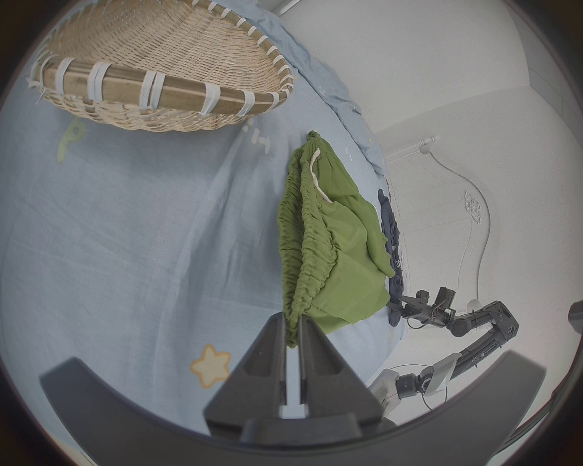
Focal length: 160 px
Does the point at column 422, row 195 appear closer to the camera than the point at column 401, row 178 in this picture? yep
Looking at this photo, what's the depth of the point at column 314, row 152? (in cm) 21.8 centimetres
What's the distance from my viewpoint to the point at column 207, row 145? (in cm) 12.9 centimetres
